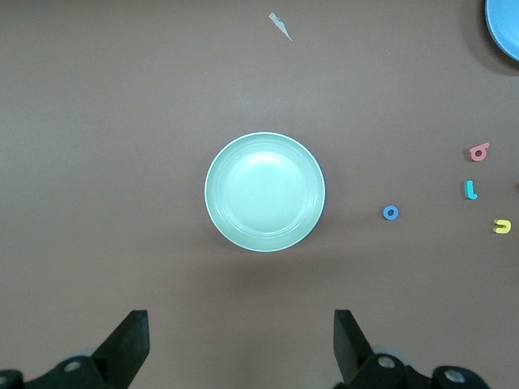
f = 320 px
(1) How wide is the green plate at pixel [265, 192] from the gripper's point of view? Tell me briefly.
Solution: The green plate at pixel [265, 192] measures 198 millimeters across.
